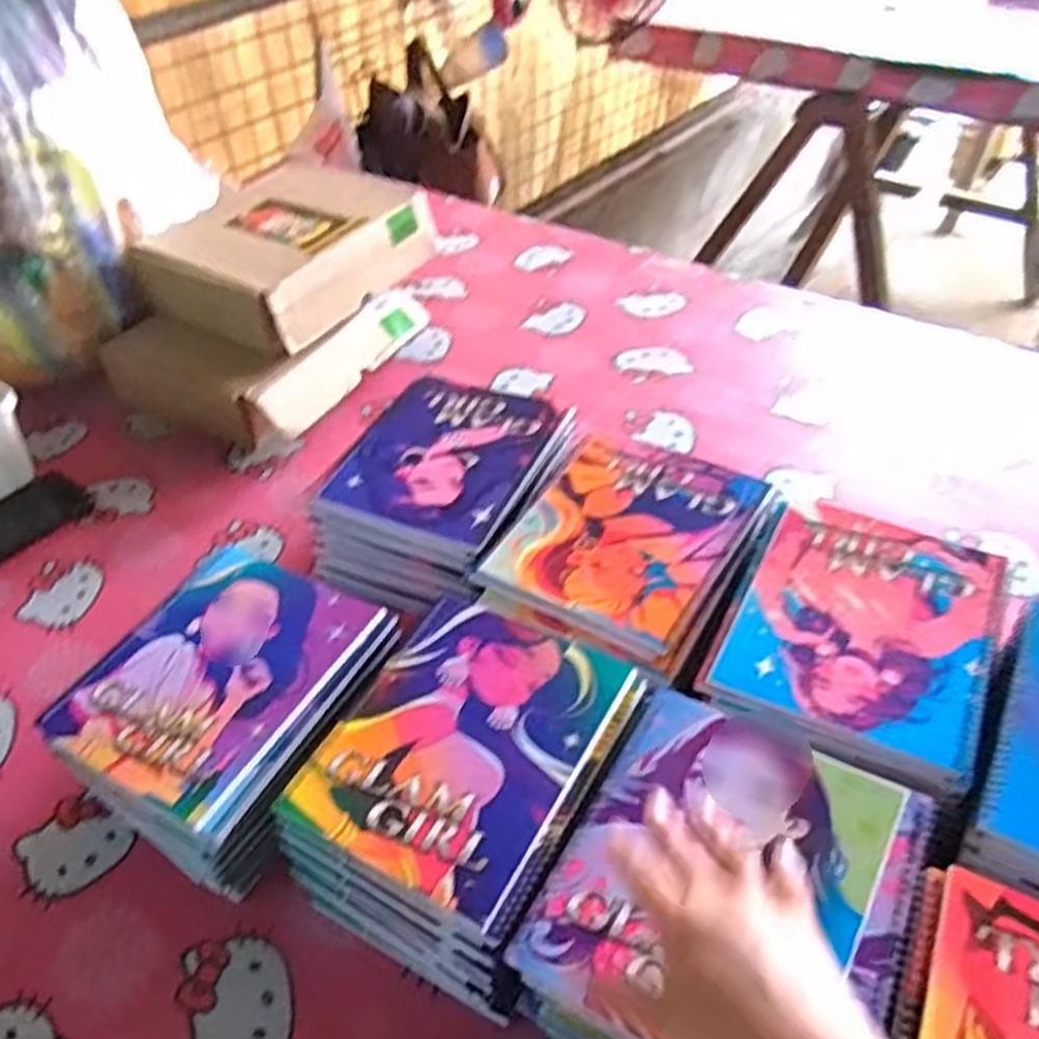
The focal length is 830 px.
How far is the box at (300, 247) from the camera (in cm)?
93.9
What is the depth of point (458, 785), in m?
0.498
